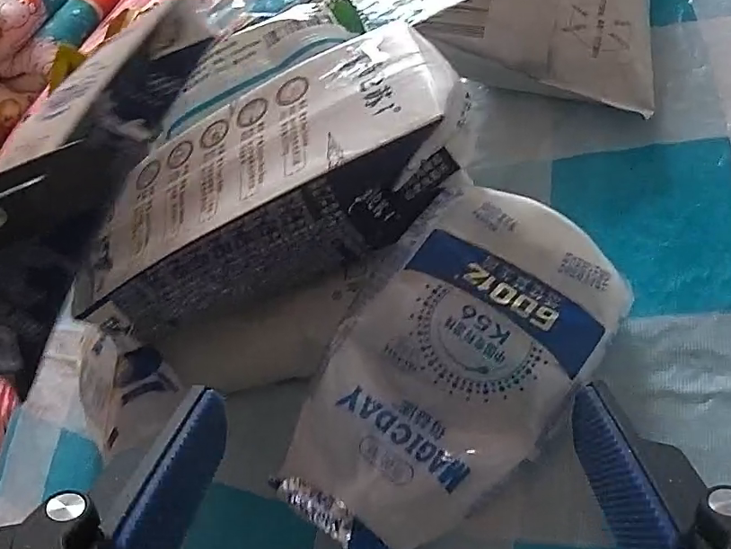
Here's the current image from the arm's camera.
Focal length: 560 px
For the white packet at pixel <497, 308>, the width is 5.2cm.
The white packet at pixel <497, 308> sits 12.2cm from the camera.
